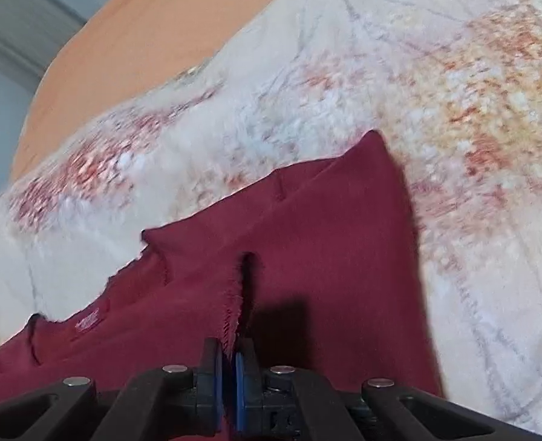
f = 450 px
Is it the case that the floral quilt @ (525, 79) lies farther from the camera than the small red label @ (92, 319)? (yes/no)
No
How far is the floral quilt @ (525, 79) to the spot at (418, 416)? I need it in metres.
Best guess: 0.207 metres.
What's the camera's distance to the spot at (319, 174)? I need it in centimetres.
About 23.0 centimetres.
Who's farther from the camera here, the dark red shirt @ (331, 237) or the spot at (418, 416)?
It's the dark red shirt @ (331, 237).
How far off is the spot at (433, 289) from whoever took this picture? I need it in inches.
Estimated at 7.4 inches.
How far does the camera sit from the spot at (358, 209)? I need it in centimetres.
Around 21.0 centimetres.
